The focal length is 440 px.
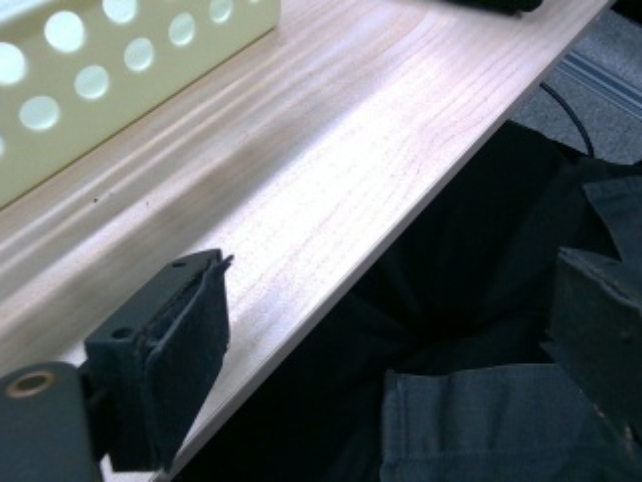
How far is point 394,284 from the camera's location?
0.932 feet

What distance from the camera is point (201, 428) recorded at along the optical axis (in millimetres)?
88

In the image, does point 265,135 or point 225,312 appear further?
point 265,135

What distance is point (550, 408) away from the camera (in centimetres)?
18.8

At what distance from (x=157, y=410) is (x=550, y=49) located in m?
0.19

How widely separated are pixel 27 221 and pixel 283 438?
0.456ft

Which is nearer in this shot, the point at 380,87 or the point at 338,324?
the point at 380,87

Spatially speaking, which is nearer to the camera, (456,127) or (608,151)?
(456,127)

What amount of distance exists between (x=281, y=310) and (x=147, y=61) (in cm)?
8.1

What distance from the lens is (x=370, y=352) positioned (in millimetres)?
230

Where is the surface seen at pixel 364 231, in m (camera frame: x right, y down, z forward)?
(0.013, -0.003, 0.130)

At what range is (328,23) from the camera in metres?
0.17

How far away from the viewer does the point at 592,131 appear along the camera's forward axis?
126.9cm

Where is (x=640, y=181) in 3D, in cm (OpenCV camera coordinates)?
(20.1, -3.7, 25.7)

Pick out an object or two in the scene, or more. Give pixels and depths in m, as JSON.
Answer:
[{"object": "basket wall", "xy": [81, 83], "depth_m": 0.117}]

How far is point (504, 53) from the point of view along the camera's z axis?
16.7 cm

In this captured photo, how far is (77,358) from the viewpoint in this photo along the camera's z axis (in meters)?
0.11
